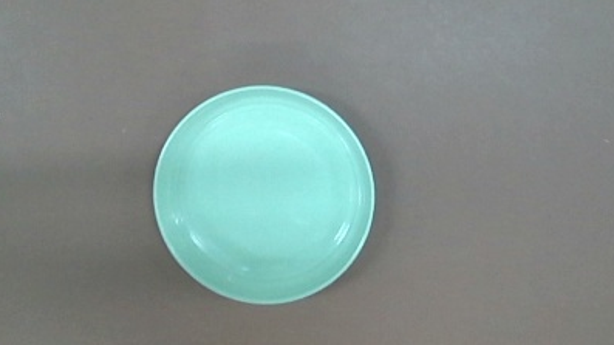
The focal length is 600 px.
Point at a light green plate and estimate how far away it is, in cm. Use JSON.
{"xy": [263, 195], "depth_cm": 55.6}
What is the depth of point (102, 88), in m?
0.546
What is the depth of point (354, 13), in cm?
52.9
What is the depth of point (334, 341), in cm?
58.5
